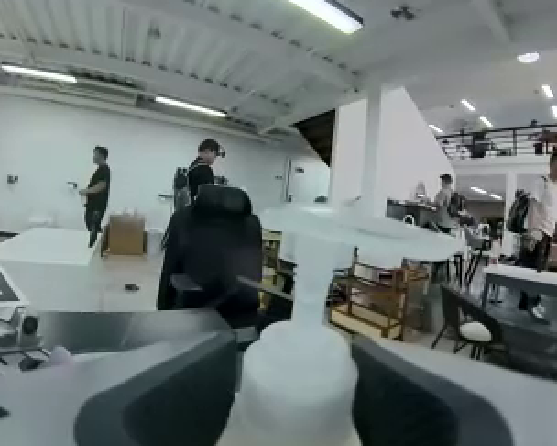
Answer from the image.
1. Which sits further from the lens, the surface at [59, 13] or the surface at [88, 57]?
the surface at [88, 57]
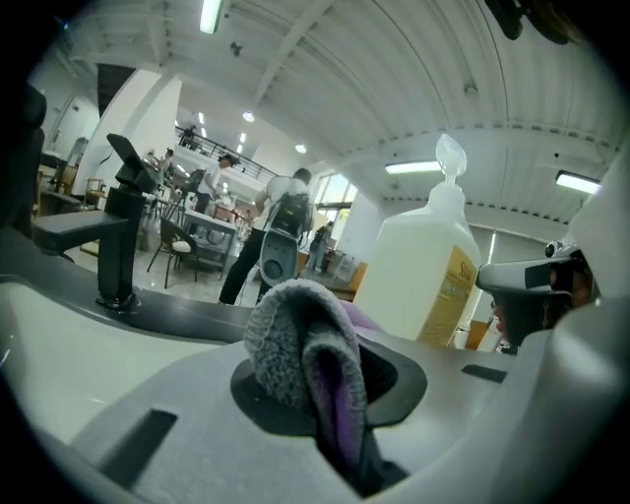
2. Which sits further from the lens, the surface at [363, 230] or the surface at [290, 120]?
the surface at [363, 230]
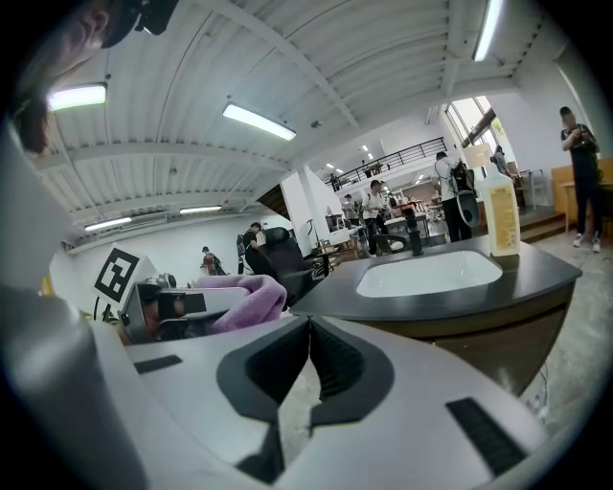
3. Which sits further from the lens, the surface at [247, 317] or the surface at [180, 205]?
the surface at [180, 205]
